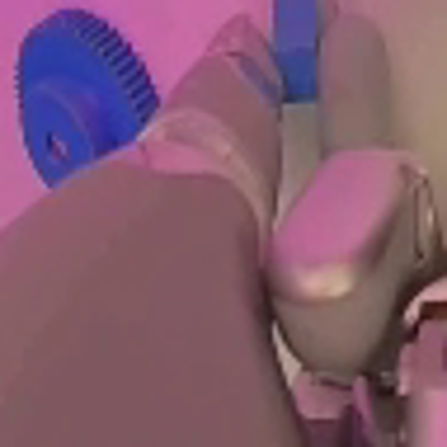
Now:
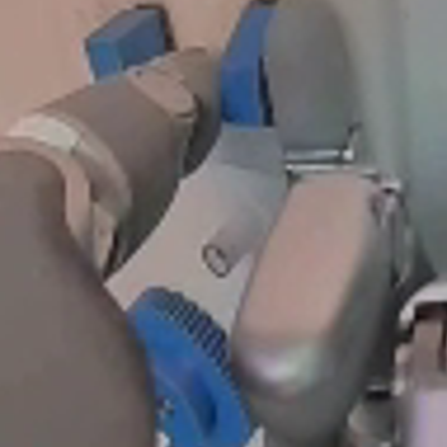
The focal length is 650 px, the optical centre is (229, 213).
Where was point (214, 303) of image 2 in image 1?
[118, 7]
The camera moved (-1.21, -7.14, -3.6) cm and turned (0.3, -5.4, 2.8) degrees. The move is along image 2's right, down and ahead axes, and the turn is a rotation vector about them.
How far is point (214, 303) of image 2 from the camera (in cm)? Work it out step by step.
In image 1: (118, 7)
Lens distortion: too large to triangulate
Depth by eye ≈ 22.4 cm
